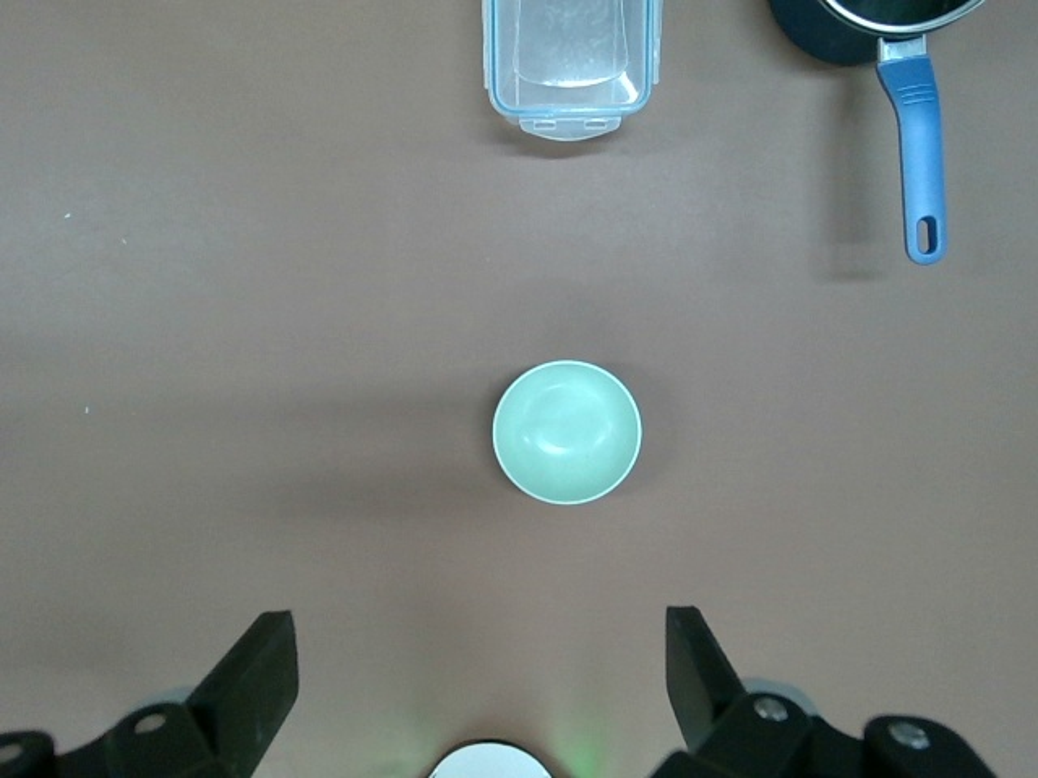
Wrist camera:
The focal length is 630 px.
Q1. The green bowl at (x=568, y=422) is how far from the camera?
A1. 0.613m.

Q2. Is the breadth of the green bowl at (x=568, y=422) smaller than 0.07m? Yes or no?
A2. No

